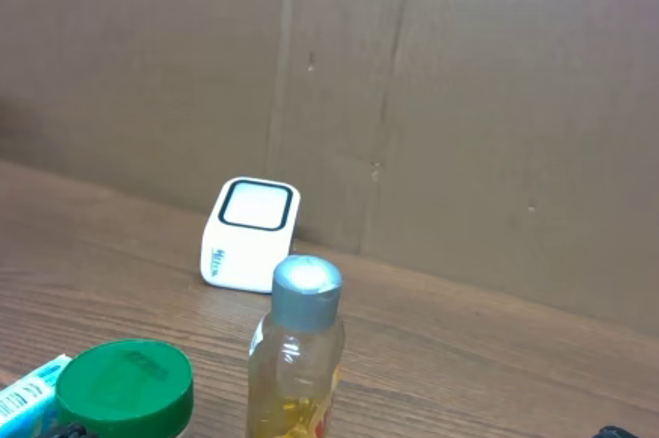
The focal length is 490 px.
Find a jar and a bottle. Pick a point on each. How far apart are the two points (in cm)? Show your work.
Jar: pixel (124, 385), depth ≈ 24.7 cm
Bottle: pixel (300, 337), depth ≈ 21.7 cm
Offset across the image ≈ 9.7 cm
Depth offset = 24.7 − 21.7 = 3.0 cm
Distance = √(offset across the image² + depth offset²) = √(9.7² + 3.0²) = 10.2 cm
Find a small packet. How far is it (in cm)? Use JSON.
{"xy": [14, 416], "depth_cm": 25.9}
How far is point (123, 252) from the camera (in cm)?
55.6
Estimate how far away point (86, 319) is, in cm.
43.1
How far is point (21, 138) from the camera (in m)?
0.78
